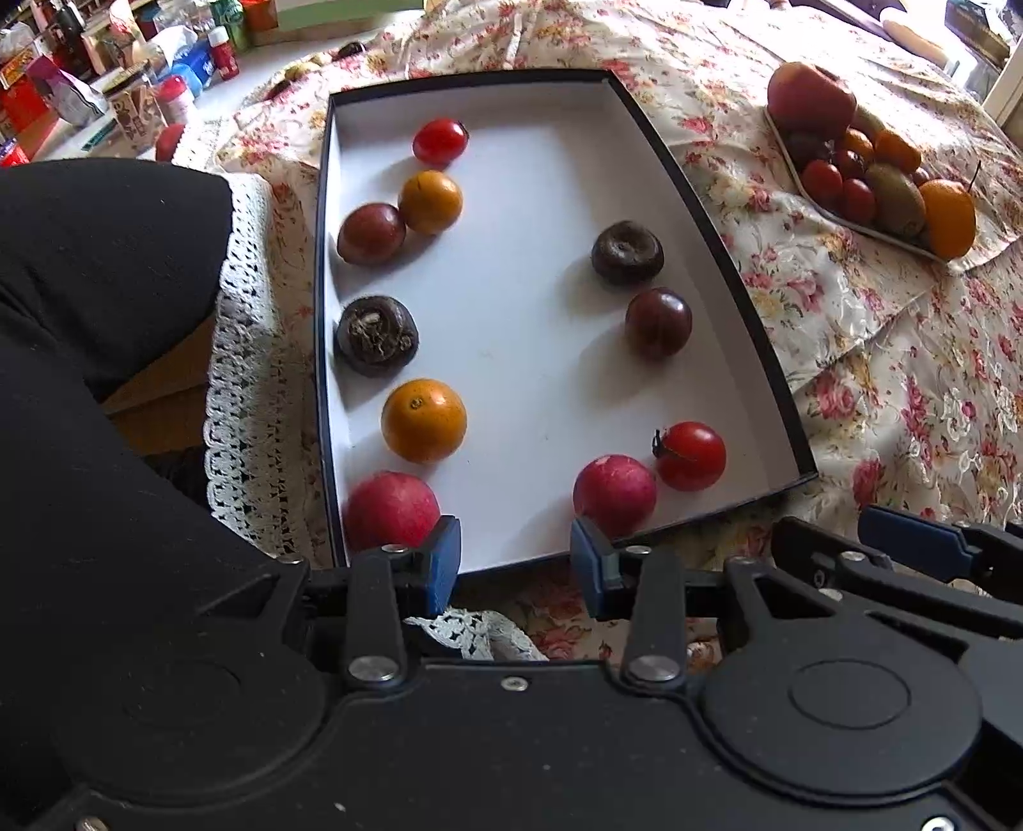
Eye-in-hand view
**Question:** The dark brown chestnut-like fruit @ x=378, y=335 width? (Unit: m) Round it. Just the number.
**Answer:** 0.04

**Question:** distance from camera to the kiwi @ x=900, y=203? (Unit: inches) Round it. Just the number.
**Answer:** 9

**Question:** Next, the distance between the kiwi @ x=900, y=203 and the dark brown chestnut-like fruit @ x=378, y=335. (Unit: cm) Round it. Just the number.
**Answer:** 37

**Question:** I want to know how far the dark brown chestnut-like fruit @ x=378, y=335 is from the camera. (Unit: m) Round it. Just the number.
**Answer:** 0.21

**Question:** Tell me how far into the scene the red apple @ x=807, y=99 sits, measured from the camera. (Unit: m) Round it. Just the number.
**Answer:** 0.24

